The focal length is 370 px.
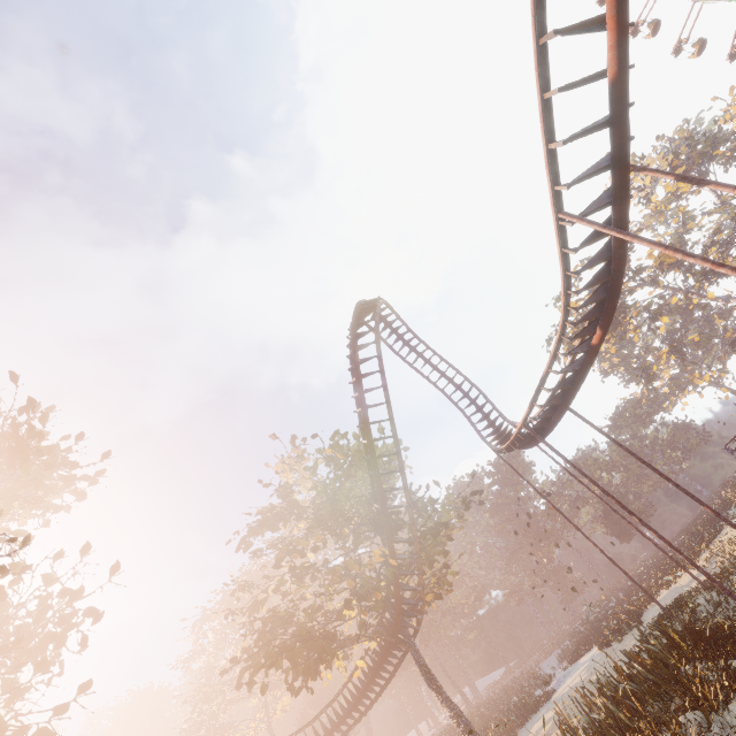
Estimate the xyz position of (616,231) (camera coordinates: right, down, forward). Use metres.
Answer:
(5.62, -3.08, 8.30)

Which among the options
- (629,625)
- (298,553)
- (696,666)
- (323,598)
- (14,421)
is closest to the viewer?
(696,666)

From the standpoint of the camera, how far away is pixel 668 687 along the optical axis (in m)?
10.0

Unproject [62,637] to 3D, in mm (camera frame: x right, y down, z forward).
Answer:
(-8187, 7231, 9867)

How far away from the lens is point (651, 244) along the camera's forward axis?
7.82 m

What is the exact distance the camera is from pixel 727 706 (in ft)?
24.3

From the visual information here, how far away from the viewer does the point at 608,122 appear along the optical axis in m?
7.91

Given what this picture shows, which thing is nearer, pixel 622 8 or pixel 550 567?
pixel 622 8

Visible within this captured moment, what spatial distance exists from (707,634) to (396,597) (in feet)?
41.7

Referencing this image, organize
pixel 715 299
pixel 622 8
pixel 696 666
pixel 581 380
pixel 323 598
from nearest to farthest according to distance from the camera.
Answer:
pixel 622 8 → pixel 696 666 → pixel 581 380 → pixel 323 598 → pixel 715 299

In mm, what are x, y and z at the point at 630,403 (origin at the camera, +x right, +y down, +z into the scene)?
(44807, 5981, 62750)

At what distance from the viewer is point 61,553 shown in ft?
34.2

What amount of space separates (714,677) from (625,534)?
166 feet

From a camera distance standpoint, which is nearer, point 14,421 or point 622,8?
point 622,8

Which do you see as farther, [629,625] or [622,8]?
[629,625]

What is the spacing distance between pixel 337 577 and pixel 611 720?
1115 centimetres

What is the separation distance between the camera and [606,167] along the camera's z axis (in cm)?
844

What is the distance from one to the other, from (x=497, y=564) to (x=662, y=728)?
75742 mm

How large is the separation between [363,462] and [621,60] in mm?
22427

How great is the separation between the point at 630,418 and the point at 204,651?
74316mm

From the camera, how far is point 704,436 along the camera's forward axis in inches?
2441

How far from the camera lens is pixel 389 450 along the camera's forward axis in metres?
25.5

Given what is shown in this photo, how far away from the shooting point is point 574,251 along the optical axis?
9.82 m
